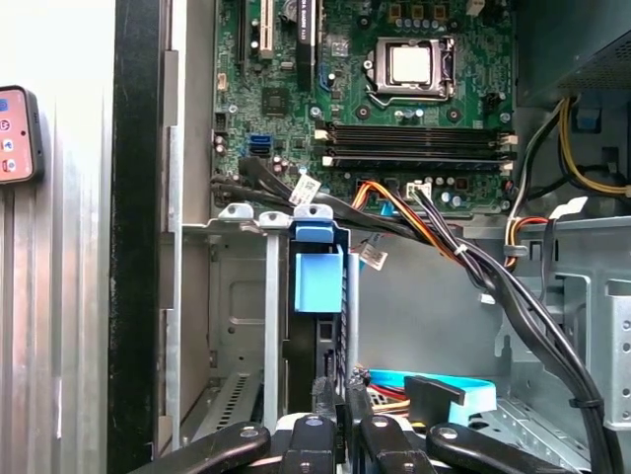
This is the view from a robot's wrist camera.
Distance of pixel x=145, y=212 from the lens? 0.154 meters.
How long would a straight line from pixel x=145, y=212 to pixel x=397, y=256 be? 0.228 meters.
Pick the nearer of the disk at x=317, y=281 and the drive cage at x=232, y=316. The disk.
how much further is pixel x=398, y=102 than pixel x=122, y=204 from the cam 0.164 meters.
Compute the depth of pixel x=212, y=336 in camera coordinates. 0.321 meters.
